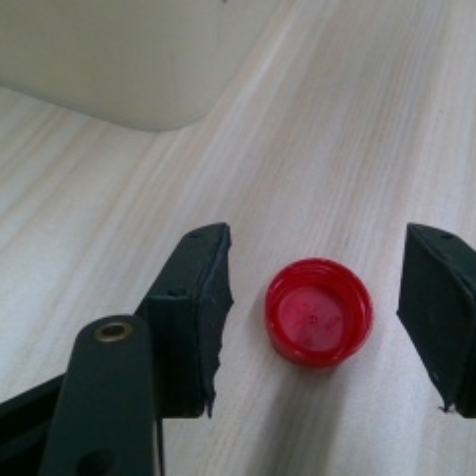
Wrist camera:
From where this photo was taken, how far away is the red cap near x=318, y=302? Around 14.1 centimetres
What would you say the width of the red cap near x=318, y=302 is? Around 3.3 centimetres
